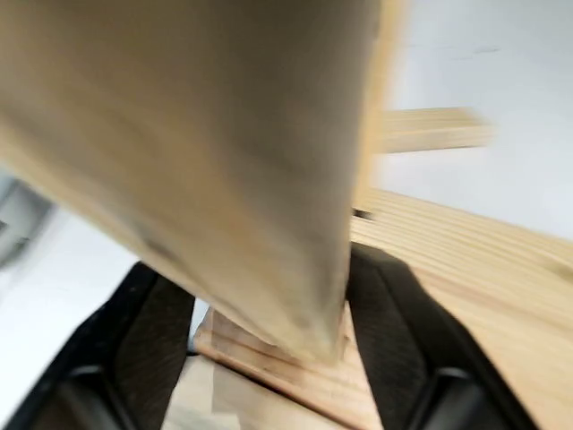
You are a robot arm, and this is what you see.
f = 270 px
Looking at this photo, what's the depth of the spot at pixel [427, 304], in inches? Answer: It's about 2.4 inches away.
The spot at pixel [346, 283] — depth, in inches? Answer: The camera is 3.1 inches from the spot at pixel [346, 283].
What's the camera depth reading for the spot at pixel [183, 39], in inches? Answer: Roughly 2.5 inches.
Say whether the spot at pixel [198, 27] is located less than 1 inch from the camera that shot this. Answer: no
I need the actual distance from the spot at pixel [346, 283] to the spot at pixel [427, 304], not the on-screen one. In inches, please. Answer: Roughly 0.9 inches.
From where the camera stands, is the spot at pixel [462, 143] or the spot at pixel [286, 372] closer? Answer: The spot at pixel [286, 372].
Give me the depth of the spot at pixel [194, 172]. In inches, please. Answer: It's 2.6 inches away.
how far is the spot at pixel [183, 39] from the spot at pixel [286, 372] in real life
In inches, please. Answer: It's about 4.7 inches.
